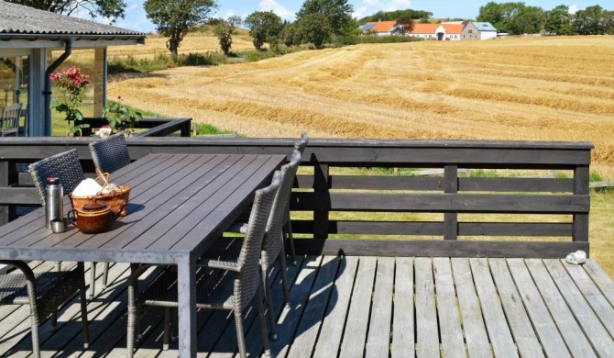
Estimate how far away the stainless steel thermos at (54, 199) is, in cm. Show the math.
Opposite edges: (51, 176), (51, 228)
True size parallel to the image plane ~ 21.8 cm
Apparent size = 228 - 176 = 52 px
Focal length ~ 860 px
Distance = focal length * true size / apparent size = 860 * 21.8 / 52 = 360.5 cm
